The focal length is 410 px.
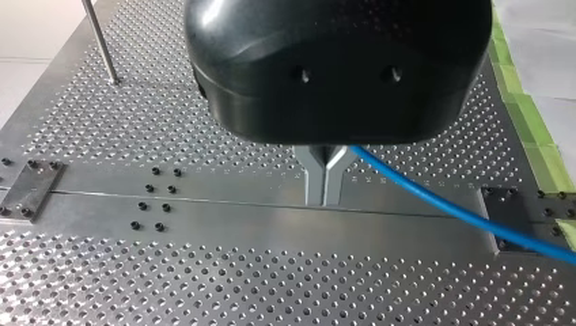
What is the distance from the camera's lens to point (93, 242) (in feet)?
1.645

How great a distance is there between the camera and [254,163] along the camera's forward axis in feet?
1.935

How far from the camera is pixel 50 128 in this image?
0.626m

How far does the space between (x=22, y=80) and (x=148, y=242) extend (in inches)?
64.04

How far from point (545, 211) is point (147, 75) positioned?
2.124 ft

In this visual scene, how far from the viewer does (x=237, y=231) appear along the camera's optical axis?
516mm

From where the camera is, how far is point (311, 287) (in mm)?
471

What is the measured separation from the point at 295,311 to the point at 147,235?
0.205 m

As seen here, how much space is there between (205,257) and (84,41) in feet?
1.756

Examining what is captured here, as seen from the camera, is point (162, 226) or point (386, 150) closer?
point (162, 226)

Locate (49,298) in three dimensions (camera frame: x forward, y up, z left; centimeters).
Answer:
(45.4, -13.4, 26.7)

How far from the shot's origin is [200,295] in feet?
1.513

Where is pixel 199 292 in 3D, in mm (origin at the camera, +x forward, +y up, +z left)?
(463, -131, 105)

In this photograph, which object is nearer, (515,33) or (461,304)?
(461,304)

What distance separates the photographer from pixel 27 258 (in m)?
0.485

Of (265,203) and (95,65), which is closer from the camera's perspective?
(265,203)

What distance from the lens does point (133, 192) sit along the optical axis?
0.552m

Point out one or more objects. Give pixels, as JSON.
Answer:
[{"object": "blue cable", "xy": [436, 200]}]
